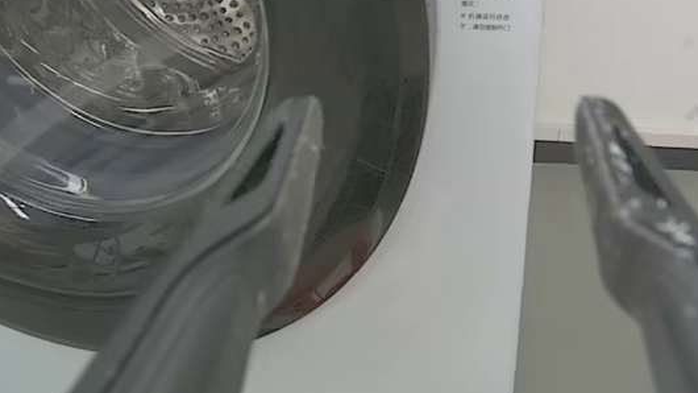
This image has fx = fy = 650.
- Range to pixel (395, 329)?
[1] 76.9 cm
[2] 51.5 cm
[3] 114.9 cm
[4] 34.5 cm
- 2
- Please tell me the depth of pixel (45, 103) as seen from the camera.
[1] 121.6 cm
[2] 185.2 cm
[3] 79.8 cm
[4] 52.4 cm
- 4
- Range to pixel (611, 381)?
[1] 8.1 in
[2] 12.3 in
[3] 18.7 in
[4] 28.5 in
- 4
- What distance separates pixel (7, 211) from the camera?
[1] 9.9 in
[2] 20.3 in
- 2
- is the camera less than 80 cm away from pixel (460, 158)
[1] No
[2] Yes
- 2
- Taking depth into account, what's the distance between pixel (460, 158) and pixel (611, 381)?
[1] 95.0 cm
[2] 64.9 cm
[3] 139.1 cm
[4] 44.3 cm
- 4
